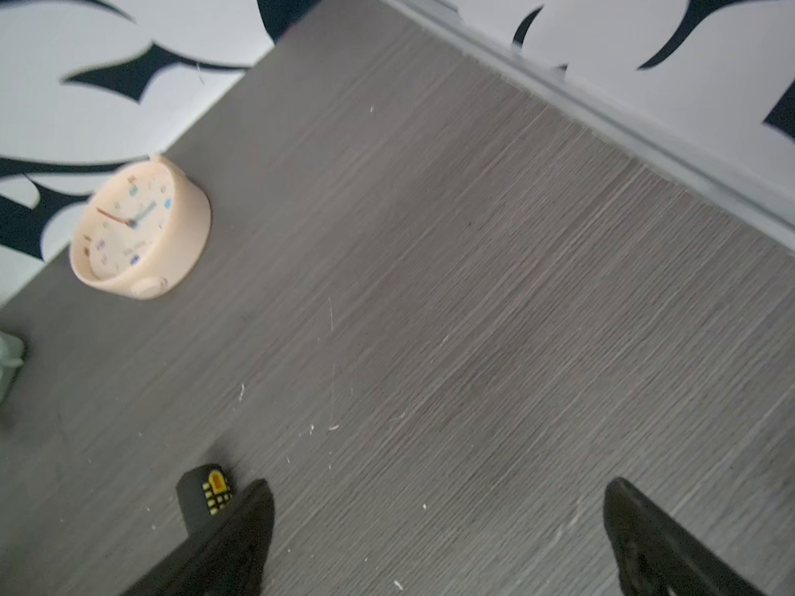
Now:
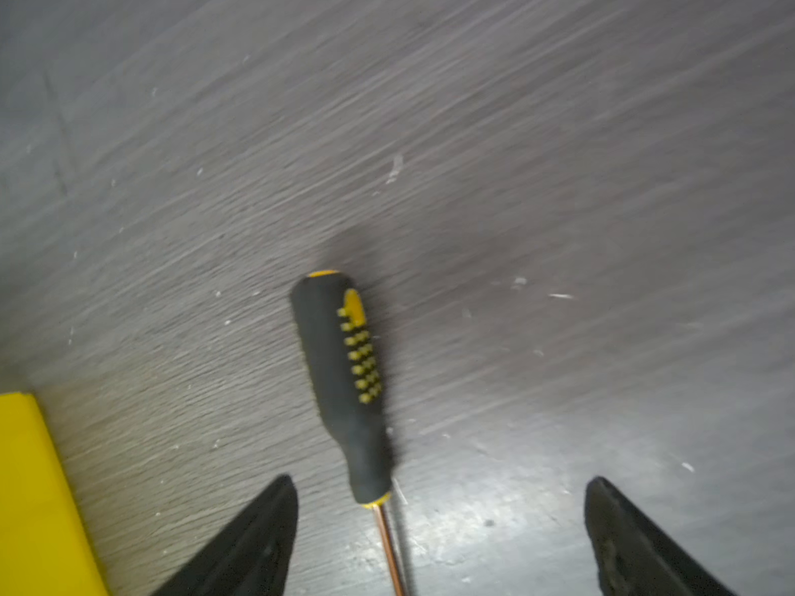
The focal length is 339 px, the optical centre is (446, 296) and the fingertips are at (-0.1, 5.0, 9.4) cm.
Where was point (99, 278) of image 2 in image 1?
[74, 531]
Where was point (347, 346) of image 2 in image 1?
[209, 506]
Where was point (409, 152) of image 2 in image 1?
[247, 380]
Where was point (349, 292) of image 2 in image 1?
[212, 473]
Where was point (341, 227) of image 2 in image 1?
[216, 436]
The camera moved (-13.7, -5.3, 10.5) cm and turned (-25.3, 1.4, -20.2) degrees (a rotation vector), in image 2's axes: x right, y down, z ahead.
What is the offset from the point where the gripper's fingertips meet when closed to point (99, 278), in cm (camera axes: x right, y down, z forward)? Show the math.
Match in image 1: (74, 531)
Lens distortion: small, but non-square pixels can throw off triangulation
Estimated depth ≈ 18.1 cm
Right of the camera = (x - centre x) * depth / focal length = (99 - 446) * 18.1 / 339 = -18.5 cm
Down from the camera = (y - centre y) * depth / focal length = (278 - 296) * 18.1 / 339 = -1.0 cm
From the fingertips = (right, down, depth) - fingertips = (-18.5, -1.0, 18.1) - (-0.1, 5.0, 9.4) = (-18.4, -6.0, 8.7) cm
Between the fingers? no
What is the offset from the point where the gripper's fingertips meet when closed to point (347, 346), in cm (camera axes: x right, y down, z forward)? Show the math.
Match in image 1: (209, 506)
Lens distortion: small
Without the rotation = (209, 506) rotated by (25.3, -1.4, 20.2) degrees = (193, 256)
Parallax in x = 193 - 347 = -154 px
Pixels from centre = 193 - 446 = -253 px
Depth = (focal length * move right - pixels from centre * move ahead) / parallax = (339 * (-13.7) - (-253) * 10.5) / (-154) = (-4644.3 - (-2656.5)) / (-154) = -1987.8 / (-154) = 12.9 cm
Right of the camera = (x - centre x) * depth / focal length = (347 - 446) * 12.9 / 339 = -3.8 cm
Down from the camera = (y - centre y) * depth / focal length = (346 - 296) * 12.9 / 339 = 1.9 cm
From the fingertips = (right, down, depth) - fingertips = (-3.8, 1.9, 12.9) - (-0.1, 5.0, 9.4) = (-3.7, -3.1, 3.5) cm
Between the fingers? no
